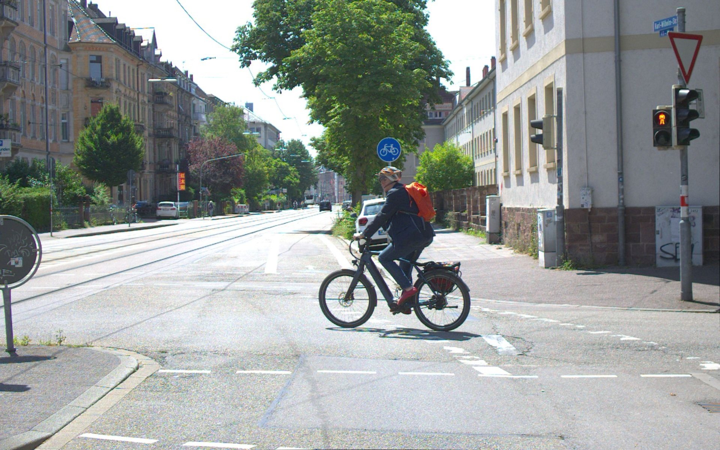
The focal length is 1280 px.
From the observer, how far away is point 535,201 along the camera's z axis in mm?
29660

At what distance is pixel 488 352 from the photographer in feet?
42.4

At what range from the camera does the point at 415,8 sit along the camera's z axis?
2495 inches

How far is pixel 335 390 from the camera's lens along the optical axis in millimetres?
10322

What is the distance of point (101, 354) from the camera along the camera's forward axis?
12.0 metres

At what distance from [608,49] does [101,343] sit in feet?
42.6

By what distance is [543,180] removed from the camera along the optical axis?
2834 cm

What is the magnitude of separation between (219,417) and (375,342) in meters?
4.76

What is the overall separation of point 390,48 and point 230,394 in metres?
43.1

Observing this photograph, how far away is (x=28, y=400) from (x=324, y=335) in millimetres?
5143

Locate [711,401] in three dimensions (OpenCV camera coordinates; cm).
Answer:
(275, 140, 996)

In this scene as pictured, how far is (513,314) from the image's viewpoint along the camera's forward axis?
16979 millimetres

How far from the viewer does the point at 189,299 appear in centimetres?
1927

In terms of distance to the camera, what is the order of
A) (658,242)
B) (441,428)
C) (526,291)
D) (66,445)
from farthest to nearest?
(658,242) → (526,291) → (441,428) → (66,445)

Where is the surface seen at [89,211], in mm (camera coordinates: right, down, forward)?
(-15261, -511, 73170)

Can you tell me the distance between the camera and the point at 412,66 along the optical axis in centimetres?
5087

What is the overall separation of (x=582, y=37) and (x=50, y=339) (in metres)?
12.9

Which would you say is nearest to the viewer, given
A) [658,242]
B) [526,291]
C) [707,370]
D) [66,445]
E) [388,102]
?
[66,445]

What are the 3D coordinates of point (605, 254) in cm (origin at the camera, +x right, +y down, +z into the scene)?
(445, 61, 2306)

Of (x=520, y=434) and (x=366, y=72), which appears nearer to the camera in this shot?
(x=520, y=434)

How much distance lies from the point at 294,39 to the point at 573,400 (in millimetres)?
52648

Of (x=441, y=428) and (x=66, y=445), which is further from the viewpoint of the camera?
(x=441, y=428)

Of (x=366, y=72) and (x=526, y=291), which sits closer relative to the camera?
(x=526, y=291)
